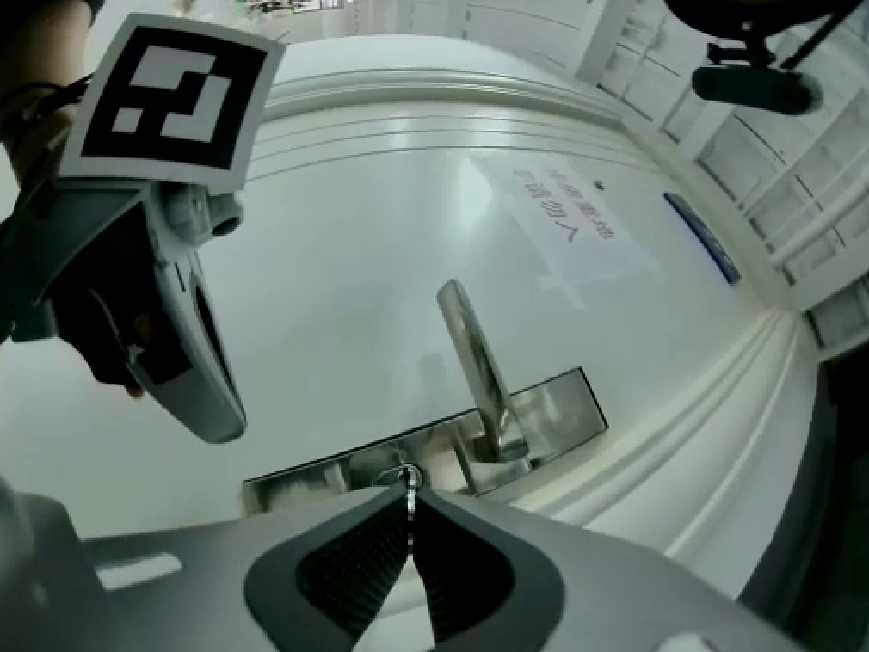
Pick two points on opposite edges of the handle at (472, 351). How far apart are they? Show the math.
Real span ≈ 12.9 cm
Opposite edges: (449, 281), (509, 460)
Apparent span = sqrt((509 - 449)^2 + (460 - 281)^2) = 189 px
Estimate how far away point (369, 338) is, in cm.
24.0
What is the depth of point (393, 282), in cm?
26.5
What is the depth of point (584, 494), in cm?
17.5
